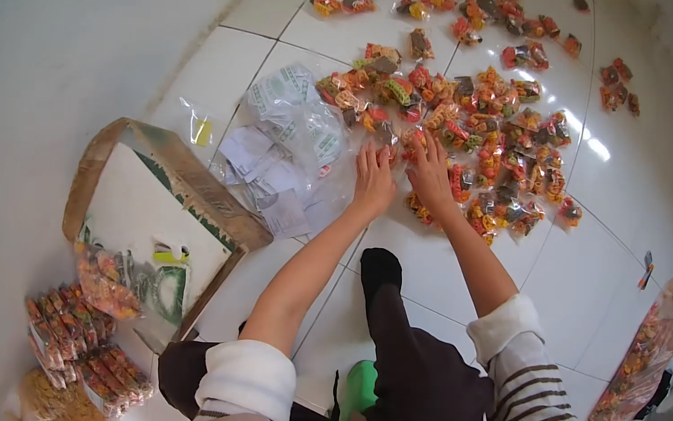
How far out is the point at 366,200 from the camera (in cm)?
43.1

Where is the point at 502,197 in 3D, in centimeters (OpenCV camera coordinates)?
(34.7, -2.6, 50.5)

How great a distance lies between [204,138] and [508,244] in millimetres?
752

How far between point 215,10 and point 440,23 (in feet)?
2.055

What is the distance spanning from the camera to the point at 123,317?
43.2cm

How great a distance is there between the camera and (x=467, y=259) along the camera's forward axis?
34.9 centimetres

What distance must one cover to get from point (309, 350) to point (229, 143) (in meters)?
0.511

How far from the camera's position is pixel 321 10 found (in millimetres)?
544

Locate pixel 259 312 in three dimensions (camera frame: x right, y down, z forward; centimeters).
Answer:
(-8.2, 10.9, 27.2)

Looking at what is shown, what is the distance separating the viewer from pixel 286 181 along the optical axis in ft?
1.846

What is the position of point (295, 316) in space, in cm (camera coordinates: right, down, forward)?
(-4.5, 11.6, 28.6)

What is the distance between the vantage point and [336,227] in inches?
15.02

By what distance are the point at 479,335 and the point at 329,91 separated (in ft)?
1.629

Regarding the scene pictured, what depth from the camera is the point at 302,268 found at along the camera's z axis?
30.8 cm

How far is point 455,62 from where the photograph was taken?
20.76 inches

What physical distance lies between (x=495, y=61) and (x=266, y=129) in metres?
0.560

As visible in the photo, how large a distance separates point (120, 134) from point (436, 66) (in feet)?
2.330

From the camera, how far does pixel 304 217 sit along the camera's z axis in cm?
57.4
